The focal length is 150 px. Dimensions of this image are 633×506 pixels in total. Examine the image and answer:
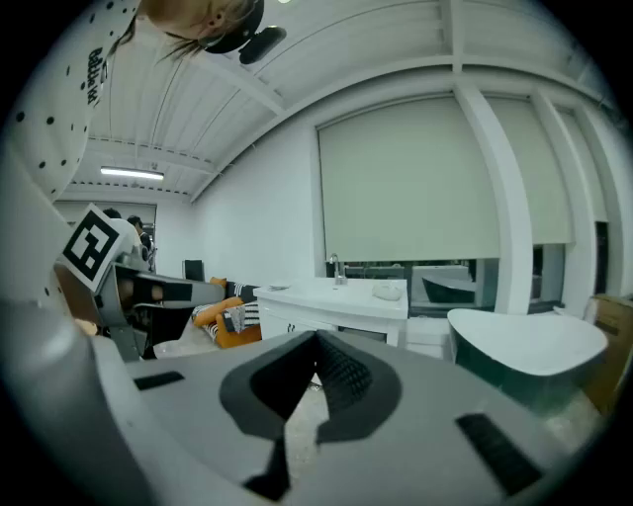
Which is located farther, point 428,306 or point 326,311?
point 428,306

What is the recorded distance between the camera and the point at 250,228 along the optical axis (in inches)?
73.05

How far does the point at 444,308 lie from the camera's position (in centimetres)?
112.8

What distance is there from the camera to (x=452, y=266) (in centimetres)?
137.1

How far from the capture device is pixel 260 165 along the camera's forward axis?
69.01 inches

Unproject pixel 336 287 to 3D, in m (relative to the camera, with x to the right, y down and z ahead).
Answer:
(0.142, 0.264, 1.142)

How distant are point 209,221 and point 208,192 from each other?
74.4cm

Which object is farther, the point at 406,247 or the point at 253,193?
the point at 253,193

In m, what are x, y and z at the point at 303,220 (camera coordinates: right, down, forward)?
(-0.149, -0.314, 1.412)

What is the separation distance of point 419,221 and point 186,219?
15.655 ft

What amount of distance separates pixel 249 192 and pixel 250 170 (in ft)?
1.138

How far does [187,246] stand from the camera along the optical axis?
10.194 feet

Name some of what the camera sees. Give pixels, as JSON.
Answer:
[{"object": "dark bathtub", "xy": [524, 346]}]

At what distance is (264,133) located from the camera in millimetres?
1732

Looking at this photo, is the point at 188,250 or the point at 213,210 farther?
the point at 188,250

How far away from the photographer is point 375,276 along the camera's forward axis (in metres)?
1.822

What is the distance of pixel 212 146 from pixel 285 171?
5.218 ft

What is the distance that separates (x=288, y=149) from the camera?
1.500 metres
